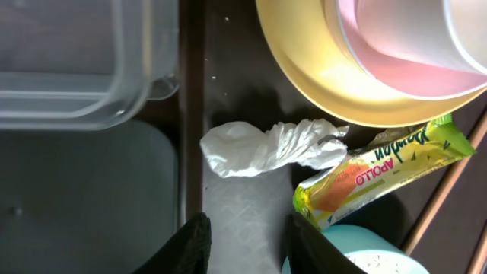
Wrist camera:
Direction to move the gripper sideways, toward the pale pink bowl seen at 427,82: right.
Compared with the jaws, the white cup seen at 427,31 is further to the right in the image.
Looking at the image, the white cup seen at 427,31 is positioned relative to the pale pink bowl seen at 427,82 in this vertical direction: up.
